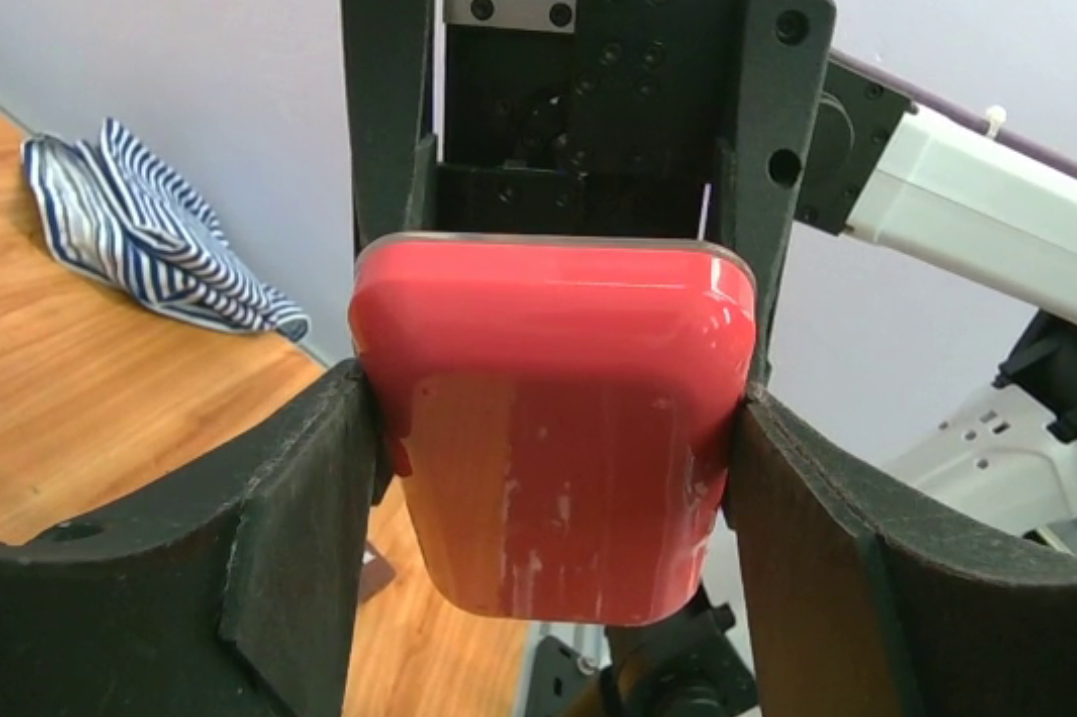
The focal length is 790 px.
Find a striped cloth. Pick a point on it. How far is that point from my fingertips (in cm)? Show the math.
Where the fingertips would meet: at (562, 394), depth ≈ 14.9 cm
Striped cloth: at (124, 219), depth ≈ 55.2 cm
Ahead = object depth - fingertip depth = 55.2 - 14.9 = 40.3 cm
Right of the fingertips ≈ -31.1 cm
Down from the fingertips ≈ -7.3 cm
Distance = √(ahead² + right² + down²) = √(40.3² + (-31.1)² + (-7.3)²) = 51.4 cm
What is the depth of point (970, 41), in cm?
63.1
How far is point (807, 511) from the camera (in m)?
0.10
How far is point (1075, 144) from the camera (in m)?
0.65
